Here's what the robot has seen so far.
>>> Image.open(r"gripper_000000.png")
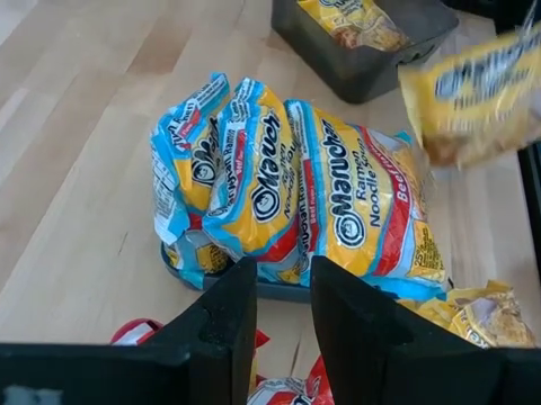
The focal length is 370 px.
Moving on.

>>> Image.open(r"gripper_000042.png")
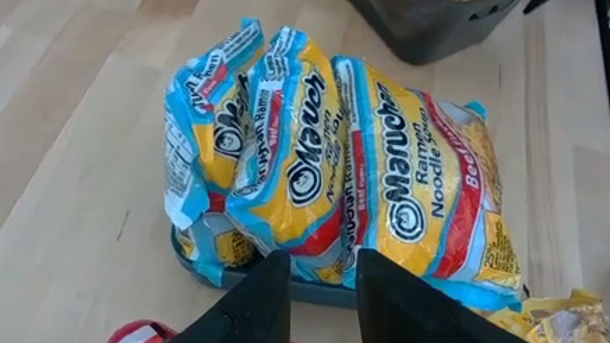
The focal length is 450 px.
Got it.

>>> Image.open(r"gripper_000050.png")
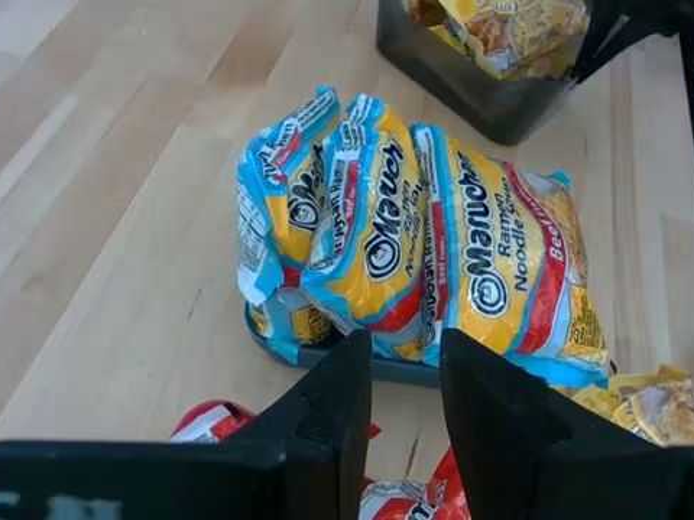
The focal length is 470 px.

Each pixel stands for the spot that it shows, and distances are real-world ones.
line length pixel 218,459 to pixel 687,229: 0.499m.
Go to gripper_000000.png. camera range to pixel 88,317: 0.275m.
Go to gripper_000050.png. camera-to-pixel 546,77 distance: 0.402m.
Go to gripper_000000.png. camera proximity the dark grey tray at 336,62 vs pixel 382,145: Pixel 382,145.
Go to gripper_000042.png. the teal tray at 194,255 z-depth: 0.240m.
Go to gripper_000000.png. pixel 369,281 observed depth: 0.233m.
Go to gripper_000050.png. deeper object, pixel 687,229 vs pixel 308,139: Pixel 687,229.
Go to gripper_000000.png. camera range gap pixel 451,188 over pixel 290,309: 0.101m.
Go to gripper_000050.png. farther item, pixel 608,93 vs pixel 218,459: Pixel 608,93.
